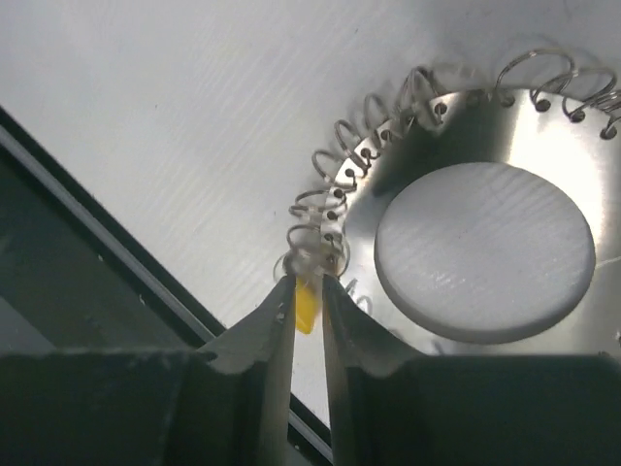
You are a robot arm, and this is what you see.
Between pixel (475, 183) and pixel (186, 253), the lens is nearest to pixel (475, 183).
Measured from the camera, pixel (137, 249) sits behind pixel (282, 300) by 11.9 centimetres.
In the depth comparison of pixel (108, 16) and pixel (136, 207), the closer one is pixel (108, 16).
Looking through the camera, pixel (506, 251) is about 16.0 centimetres away.
